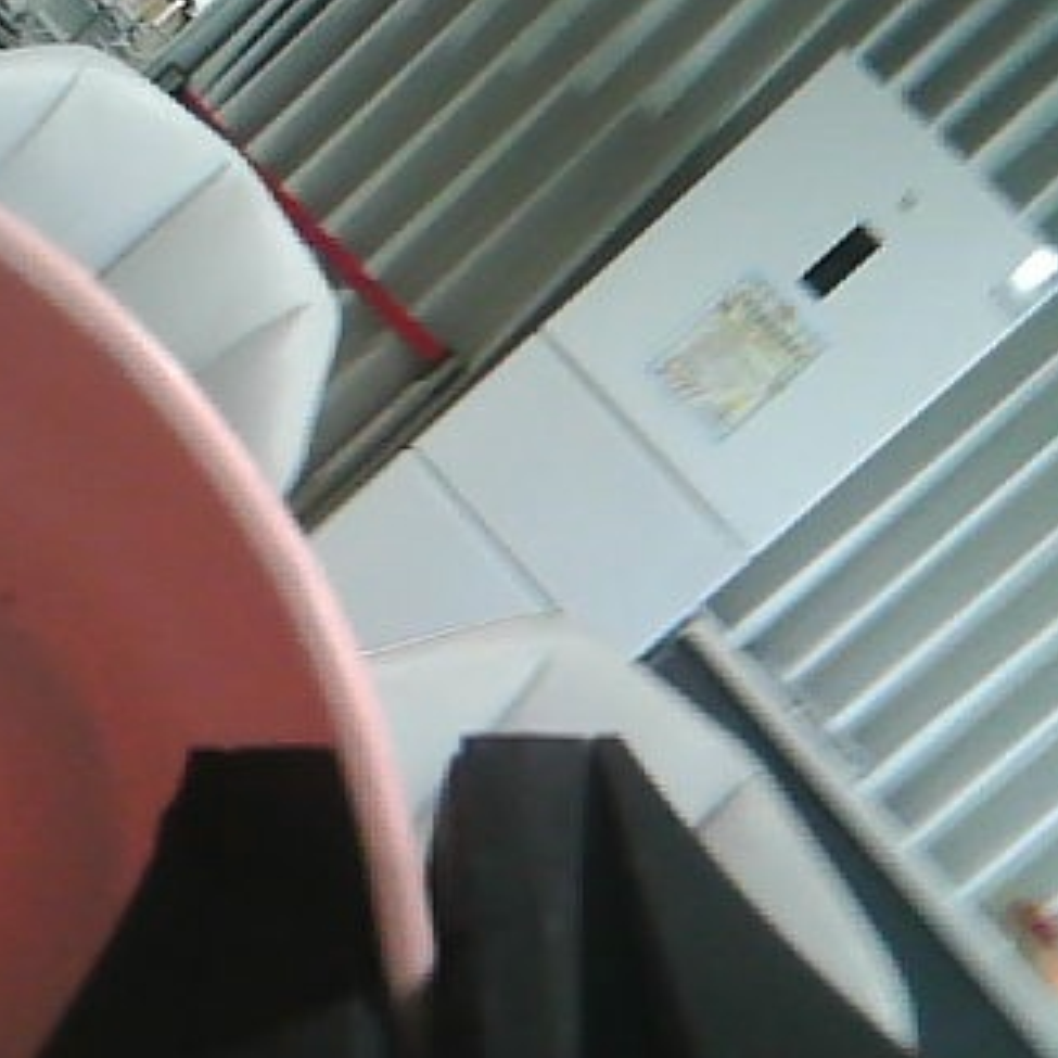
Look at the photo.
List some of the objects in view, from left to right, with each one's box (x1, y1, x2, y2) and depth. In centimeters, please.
white cabinet: [319, 59, 1058, 651], 289.5 cm
white chair: [368, 615, 915, 1048], 100.3 cm

